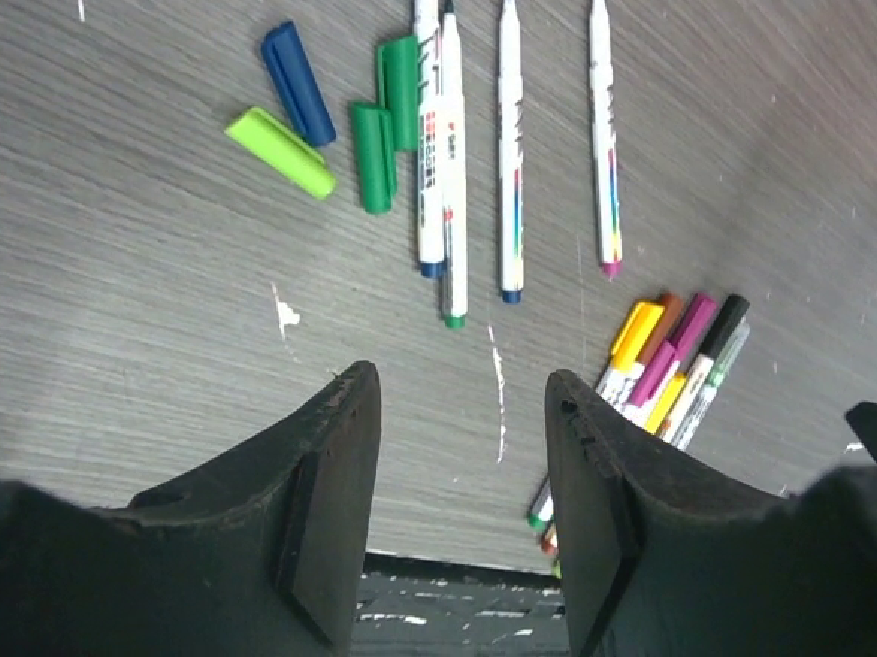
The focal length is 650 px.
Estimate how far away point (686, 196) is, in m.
0.342
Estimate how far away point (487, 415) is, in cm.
32.4
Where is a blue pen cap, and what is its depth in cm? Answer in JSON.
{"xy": [283, 53], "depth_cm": 21.3}
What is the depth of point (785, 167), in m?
0.374
